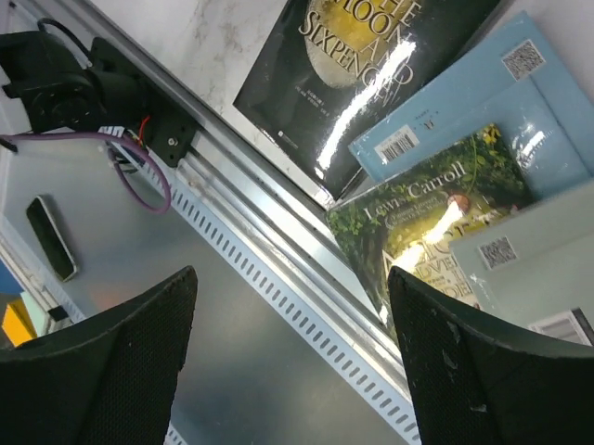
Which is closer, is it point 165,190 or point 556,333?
point 556,333

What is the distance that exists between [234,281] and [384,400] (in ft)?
0.709

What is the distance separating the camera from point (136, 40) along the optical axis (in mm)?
445

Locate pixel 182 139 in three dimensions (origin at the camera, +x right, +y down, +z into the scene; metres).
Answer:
(-0.134, -0.099, 0.429)

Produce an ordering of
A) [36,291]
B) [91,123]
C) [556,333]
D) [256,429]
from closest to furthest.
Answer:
[556,333] → [91,123] → [256,429] → [36,291]

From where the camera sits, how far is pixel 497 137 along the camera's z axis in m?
0.249

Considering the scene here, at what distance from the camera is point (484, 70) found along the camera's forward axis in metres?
0.251

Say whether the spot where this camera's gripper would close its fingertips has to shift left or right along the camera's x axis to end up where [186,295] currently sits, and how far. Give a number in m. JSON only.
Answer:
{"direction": "left", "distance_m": 0.038}

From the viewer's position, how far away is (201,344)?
19.90 inches

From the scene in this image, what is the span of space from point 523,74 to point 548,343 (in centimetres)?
23.7

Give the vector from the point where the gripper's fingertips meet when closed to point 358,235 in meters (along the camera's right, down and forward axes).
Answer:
(0.057, -0.010, 0.164)

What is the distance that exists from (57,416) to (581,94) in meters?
0.313

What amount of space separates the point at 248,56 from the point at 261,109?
0.063 m

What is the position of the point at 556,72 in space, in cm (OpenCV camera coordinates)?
(17.3, -10.0, 23.8)

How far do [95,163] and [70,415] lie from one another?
0.556 meters

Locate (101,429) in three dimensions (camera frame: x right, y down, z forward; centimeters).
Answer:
(-4.1, 4.4, 7.6)

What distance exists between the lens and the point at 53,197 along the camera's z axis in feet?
2.041

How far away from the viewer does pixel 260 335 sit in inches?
17.62

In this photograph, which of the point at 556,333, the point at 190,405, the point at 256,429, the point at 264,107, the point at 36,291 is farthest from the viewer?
the point at 36,291

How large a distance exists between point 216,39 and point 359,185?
0.736ft

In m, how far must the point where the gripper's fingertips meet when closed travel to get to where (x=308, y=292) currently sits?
0.254

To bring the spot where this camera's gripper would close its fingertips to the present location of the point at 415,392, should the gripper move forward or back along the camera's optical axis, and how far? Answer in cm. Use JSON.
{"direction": "back", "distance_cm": 3.4}

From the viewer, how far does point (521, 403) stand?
6.0 cm

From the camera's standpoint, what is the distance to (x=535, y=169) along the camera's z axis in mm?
249

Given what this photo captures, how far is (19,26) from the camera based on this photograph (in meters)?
0.558

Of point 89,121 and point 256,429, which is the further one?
point 256,429
